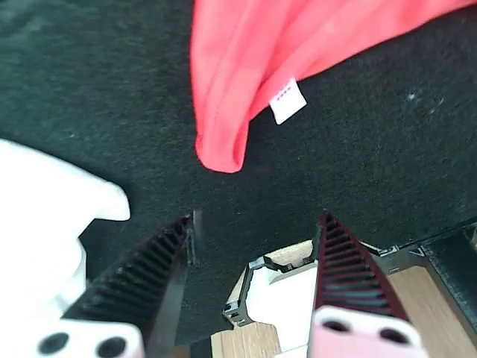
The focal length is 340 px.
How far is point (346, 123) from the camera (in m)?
0.181
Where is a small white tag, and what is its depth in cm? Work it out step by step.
Position in the image: (286, 101)
Edge pixels: (272, 110), (300, 90)
Size in the image = sqrt((300 - 272)^2 + (110 - 90)^2) = 34 px
True size ≈ 1.6 cm
Distance from the camera = focal length * true size / size in the image = 340 * 1.6 / 34 = 16.0 cm
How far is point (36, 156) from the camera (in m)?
0.167
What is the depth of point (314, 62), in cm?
15.4
